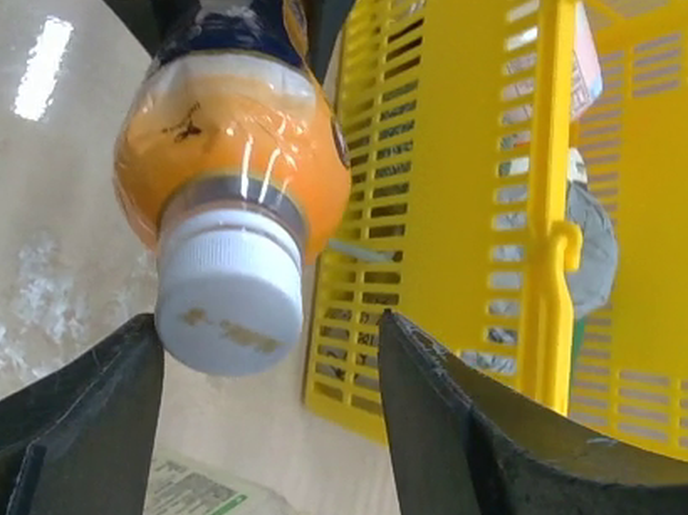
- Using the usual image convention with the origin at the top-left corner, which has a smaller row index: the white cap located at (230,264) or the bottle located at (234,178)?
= the bottle
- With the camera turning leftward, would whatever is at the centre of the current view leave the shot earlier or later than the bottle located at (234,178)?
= earlier
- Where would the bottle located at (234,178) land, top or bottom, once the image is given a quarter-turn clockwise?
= top
